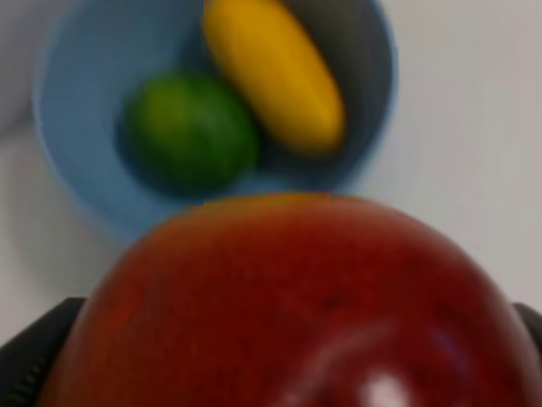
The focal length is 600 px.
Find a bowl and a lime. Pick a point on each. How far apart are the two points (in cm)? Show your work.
Bowl: at (79, 164), depth ≈ 35.2 cm
Lime: at (191, 130), depth ≈ 34.5 cm
Difference across the image ≈ 6.8 cm
Depth difference = 35.2 - 34.5 = 0.7 cm
Distance = √(difference across the image² + depth difference²) = √(6.8² + 0.7²) = 6.8 cm
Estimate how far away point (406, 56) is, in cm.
41.3
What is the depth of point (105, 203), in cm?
34.3
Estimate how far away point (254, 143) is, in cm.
37.1
